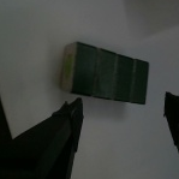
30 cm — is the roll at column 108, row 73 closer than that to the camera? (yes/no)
yes
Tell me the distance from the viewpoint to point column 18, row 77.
21 cm
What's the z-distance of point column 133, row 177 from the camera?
26 cm
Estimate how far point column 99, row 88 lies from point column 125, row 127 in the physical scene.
8 cm
